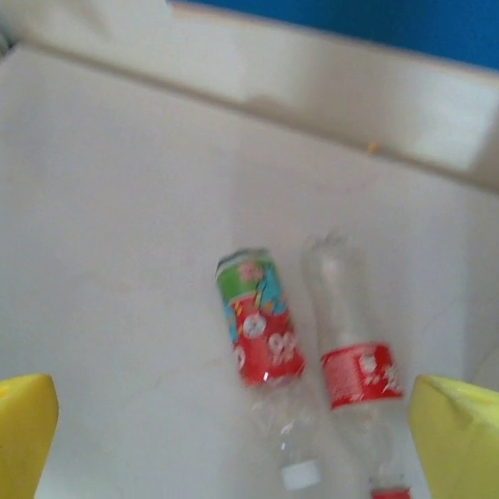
Operator: Need to know: does aligning with the bottle at (x=365, y=392) require a leftward move of the jaws? Yes or no?
Robot: no
Operator: The red label at (x=360, y=371) within 10cm of the fingers' ends? Yes or no?
Robot: no
Operator: If the gripper moves 30cm in the direction it points, is it still short of the bottle at (x=365, y=392), or not? Yes or no?
Robot: no
